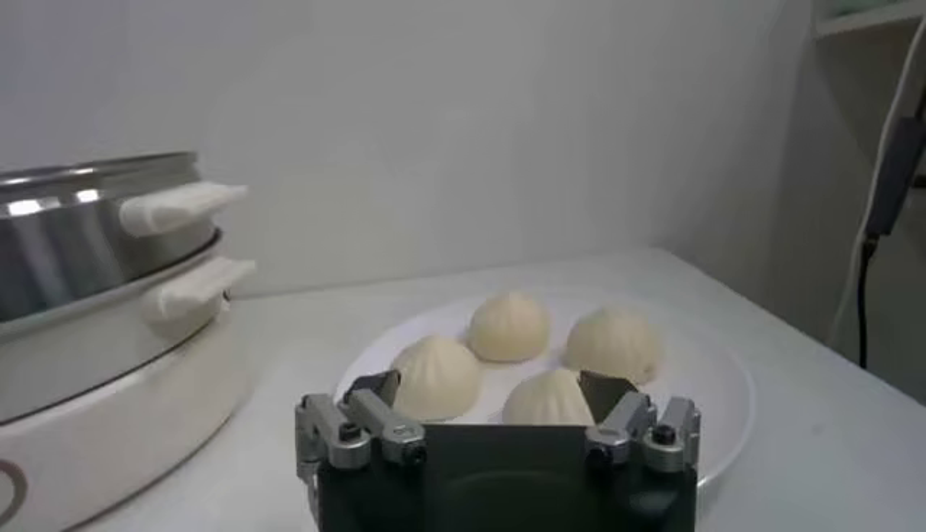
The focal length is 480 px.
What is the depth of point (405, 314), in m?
0.602
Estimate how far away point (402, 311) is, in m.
0.612
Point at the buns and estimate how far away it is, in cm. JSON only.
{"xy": [510, 325], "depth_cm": 43.1}
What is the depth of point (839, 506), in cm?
27.9
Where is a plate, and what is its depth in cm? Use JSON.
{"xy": [722, 391], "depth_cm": 35.7}
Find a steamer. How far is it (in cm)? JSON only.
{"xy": [100, 291], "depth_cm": 29.5}
